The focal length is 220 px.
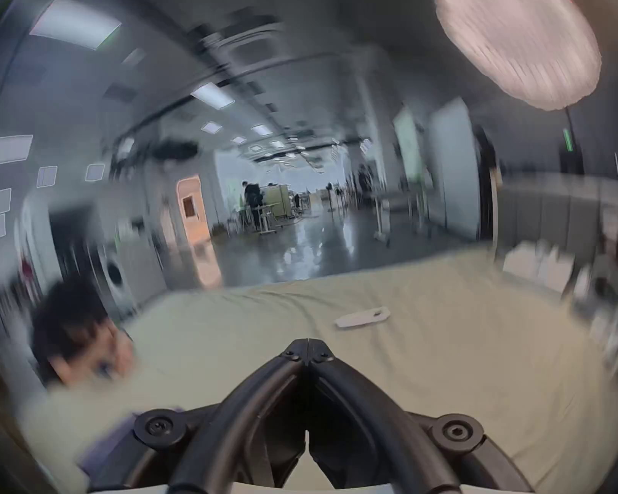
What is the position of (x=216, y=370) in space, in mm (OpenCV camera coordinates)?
(-249, 330, 484)

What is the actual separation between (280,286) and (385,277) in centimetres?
48.4

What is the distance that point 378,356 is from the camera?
485mm

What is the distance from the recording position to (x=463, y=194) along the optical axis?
2557 millimetres

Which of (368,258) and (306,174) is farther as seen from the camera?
(306,174)

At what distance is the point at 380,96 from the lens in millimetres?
4618

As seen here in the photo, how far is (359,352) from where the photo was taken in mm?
513

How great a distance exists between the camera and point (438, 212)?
352.6 centimetres

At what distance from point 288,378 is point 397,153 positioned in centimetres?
617.4

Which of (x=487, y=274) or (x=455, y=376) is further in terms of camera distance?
(x=487, y=274)

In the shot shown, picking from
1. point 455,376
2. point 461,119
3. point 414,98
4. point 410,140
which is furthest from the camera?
point 414,98

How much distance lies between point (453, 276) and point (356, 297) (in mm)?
458

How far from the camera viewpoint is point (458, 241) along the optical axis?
8.842 ft

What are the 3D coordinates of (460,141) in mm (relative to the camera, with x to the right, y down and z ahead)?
(2082, -1473, 2284)

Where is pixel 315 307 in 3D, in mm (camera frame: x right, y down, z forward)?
(24, 221, 770)

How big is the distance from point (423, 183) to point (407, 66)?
3291mm

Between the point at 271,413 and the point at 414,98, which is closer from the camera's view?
the point at 271,413

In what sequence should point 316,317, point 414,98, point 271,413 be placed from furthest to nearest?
point 414,98
point 316,317
point 271,413

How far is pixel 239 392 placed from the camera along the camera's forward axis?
0.206 feet

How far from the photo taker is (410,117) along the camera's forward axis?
3309mm

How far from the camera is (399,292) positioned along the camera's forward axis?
2.534 feet

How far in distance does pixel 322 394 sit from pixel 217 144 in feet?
24.249

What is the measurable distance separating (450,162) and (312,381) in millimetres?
3681
